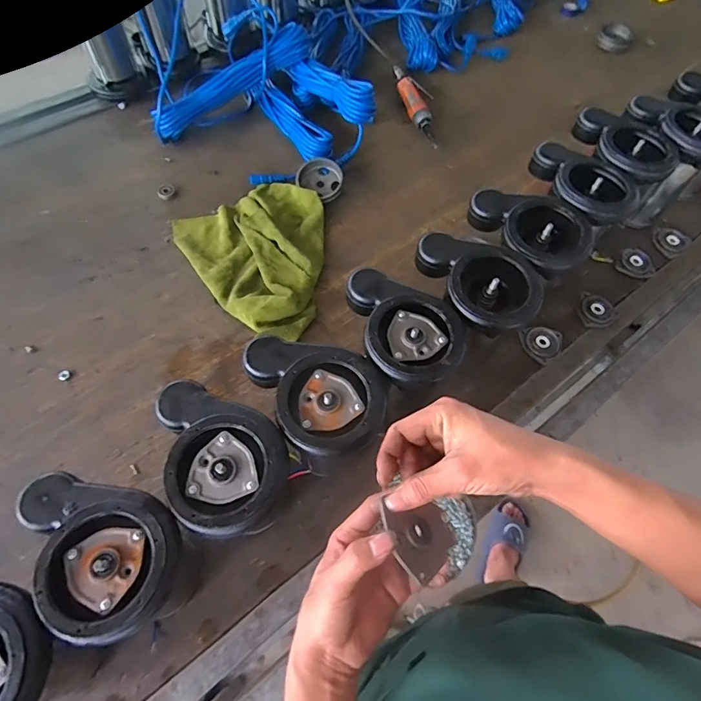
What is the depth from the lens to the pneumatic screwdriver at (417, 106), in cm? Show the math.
Edges: (398, 66), (433, 147)
Real size across the line of sight ≈ 19.4 cm
Apparent size = √((433 − 398)² + (147 − 66)²) = 88 px
Focal length ≈ 450 px
Depth = focal length × real size ÷ apparent size = 450 × 19.4 ÷ 88 = 99.2 cm
